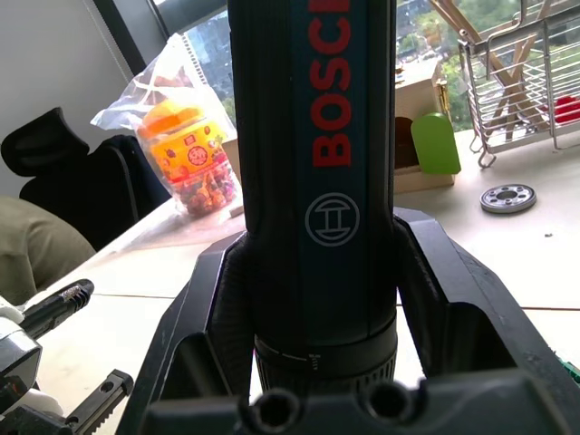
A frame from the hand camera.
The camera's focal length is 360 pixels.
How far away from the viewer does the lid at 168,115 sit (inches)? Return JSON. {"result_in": 22.8}
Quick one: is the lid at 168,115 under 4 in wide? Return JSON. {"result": true}
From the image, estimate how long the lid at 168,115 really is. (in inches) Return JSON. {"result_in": 3.5}
